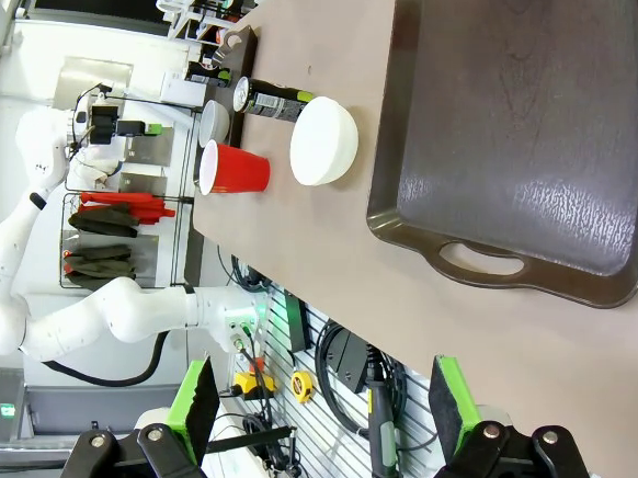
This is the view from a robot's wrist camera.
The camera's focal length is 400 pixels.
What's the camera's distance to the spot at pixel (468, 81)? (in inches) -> roughly 13.4 in
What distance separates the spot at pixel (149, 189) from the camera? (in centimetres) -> roughly 390.9 cm
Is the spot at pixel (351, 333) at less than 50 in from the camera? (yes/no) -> yes
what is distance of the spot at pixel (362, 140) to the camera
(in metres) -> roughly 0.484 m
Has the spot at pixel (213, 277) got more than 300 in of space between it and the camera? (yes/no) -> no
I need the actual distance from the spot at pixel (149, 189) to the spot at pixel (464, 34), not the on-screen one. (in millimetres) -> roughly 4066 mm
